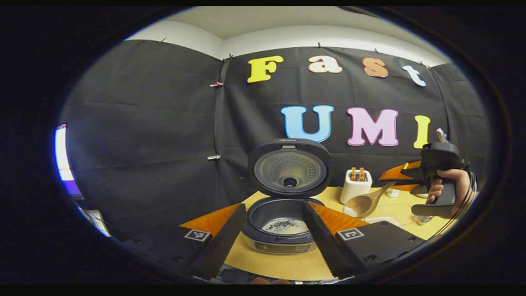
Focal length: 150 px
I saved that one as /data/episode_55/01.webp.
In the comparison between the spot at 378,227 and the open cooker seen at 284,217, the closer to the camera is the spot at 378,227.
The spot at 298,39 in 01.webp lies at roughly 0.80 m from the camera.
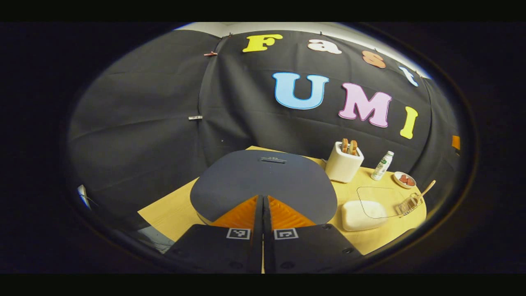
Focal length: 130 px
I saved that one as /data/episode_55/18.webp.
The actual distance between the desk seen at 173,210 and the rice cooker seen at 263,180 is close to 0.36 m.
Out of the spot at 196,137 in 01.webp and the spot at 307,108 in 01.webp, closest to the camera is the spot at 307,108 in 01.webp.
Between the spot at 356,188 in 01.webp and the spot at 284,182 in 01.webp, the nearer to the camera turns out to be the spot at 284,182 in 01.webp.
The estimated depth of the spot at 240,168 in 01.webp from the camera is 1.09 m.
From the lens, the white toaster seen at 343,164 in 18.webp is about 0.46 m away.
